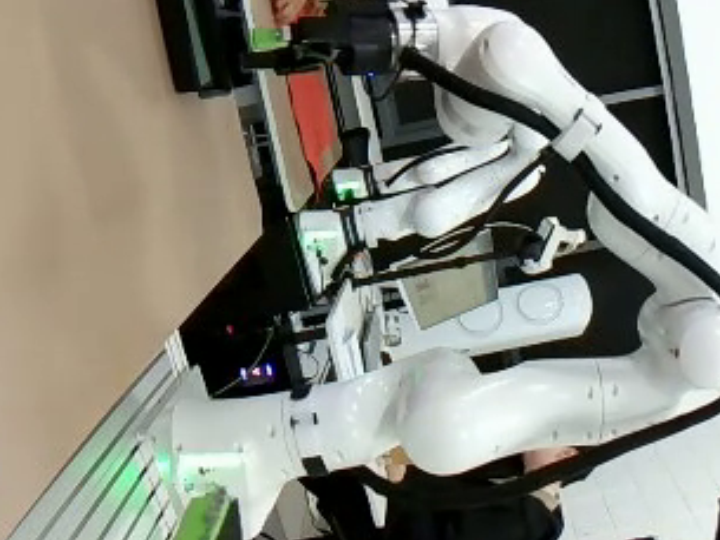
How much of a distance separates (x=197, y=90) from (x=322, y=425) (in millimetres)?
421

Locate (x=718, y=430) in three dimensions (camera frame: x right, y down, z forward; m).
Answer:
(2.081, 0.953, 4.639)

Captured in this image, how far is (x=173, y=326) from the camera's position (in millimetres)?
747

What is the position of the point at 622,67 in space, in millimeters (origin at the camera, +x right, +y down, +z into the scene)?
(1493, -1182, 4683)

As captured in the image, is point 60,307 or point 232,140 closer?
point 60,307

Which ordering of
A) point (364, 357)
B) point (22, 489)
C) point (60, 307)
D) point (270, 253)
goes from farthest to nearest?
point (364, 357) > point (270, 253) > point (60, 307) > point (22, 489)

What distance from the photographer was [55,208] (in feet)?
1.843

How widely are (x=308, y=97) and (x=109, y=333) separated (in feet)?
6.554

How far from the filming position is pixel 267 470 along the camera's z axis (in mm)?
1029

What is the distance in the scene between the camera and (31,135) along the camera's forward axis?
21.30 inches

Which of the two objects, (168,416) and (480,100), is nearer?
(480,100)

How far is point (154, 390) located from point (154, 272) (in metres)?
0.340

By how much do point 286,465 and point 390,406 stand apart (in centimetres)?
14.8

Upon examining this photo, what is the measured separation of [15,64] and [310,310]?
166.9 cm

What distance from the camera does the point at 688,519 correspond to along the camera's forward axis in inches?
156.63

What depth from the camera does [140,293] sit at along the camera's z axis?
69.0 centimetres

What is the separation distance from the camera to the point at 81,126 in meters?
0.628

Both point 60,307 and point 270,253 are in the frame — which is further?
point 270,253

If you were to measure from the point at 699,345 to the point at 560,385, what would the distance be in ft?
0.551

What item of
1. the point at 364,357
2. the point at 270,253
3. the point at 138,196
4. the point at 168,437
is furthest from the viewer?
the point at 364,357

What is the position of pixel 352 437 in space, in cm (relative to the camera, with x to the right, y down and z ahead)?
(-1.1, 20.2, 102.3)

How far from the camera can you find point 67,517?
2.490 ft

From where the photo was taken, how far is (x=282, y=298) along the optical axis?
2.103 metres
